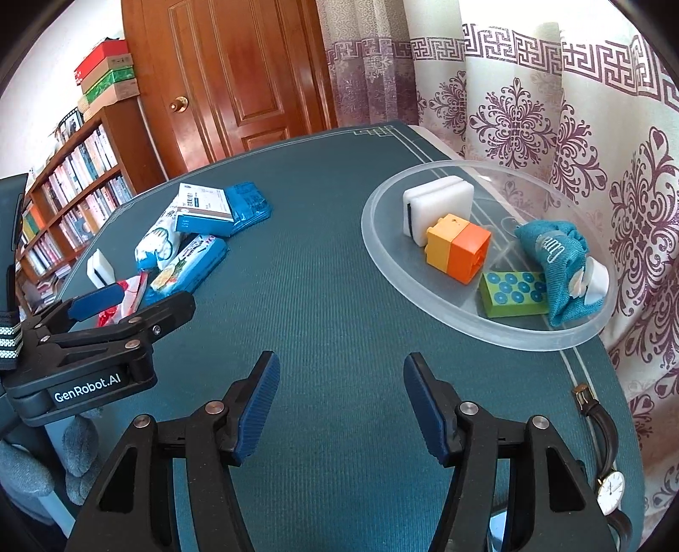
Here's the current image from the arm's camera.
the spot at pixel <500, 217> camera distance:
22.3 centimeters
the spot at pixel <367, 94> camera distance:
47.4 centimeters
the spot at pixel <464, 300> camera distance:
17.0 centimeters
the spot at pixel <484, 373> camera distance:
13.3 centimeters
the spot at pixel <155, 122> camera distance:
73.1 centimeters
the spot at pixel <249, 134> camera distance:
86.9 centimeters
